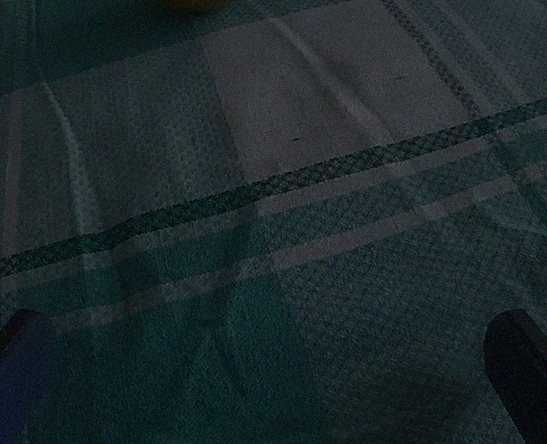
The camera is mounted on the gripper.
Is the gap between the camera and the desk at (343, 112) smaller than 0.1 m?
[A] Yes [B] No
[B]
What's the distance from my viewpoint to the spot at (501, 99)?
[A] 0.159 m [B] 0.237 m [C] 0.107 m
[A]
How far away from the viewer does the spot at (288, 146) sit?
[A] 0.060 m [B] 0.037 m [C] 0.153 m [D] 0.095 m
[C]
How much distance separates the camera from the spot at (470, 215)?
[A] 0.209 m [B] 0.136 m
[B]
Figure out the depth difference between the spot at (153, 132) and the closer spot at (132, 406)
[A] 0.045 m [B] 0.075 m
[A]
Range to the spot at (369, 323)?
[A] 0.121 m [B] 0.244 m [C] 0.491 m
[A]
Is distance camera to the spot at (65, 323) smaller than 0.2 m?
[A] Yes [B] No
[A]
